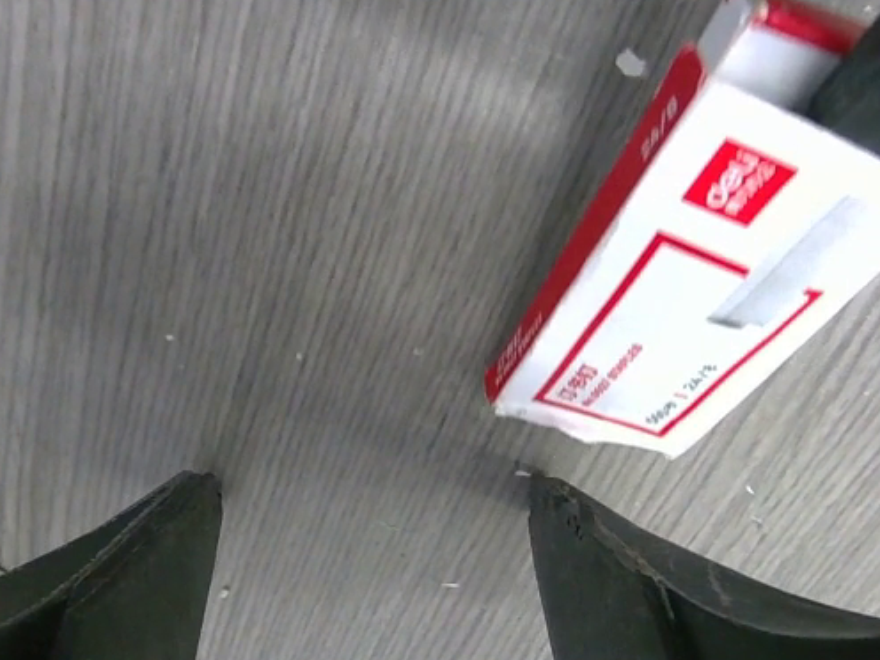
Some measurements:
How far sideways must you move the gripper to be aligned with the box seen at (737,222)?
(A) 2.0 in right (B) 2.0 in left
A
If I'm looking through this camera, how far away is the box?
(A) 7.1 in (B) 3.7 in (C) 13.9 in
B
